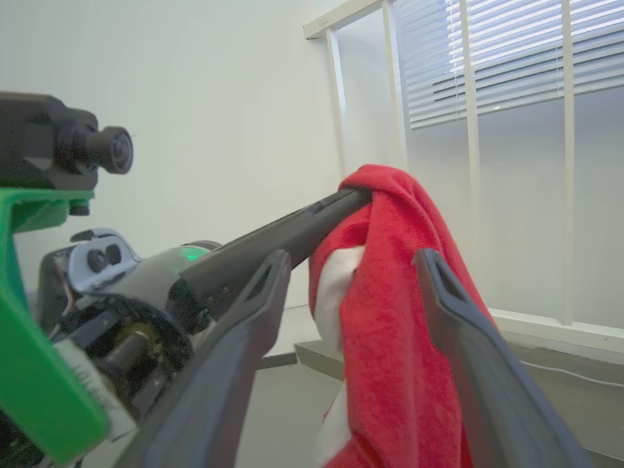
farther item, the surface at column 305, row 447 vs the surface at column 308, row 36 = surface at column 308, row 36
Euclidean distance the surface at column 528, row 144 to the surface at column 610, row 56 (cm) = 26.7
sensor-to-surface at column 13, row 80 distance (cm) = 79.7
